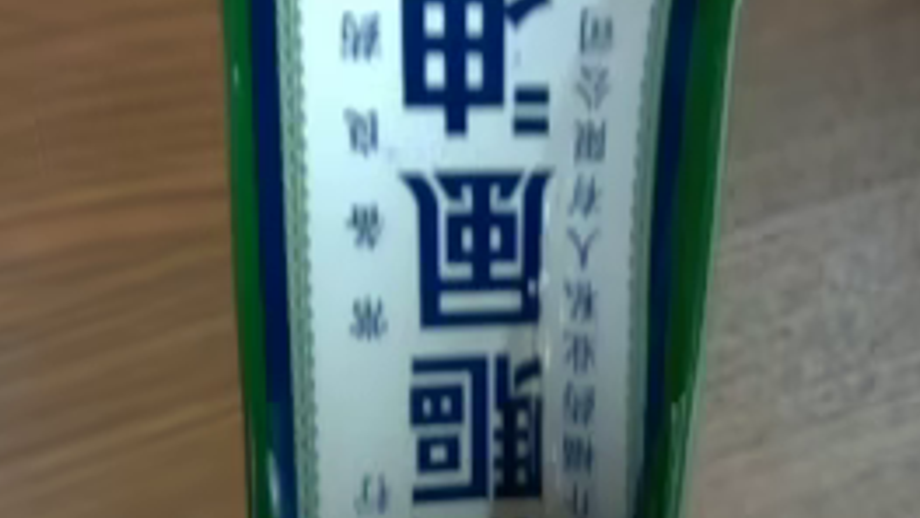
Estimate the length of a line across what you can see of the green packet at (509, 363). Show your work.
Real size ≈ 2.7 cm
Endpoints: (243, 370), (697, 359)
Apparent size = sqrt((697 - 243)^2 + (370 - 359)^2) = 454 px
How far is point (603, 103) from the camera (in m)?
0.062
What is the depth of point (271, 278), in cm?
6.4
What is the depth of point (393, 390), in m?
0.065
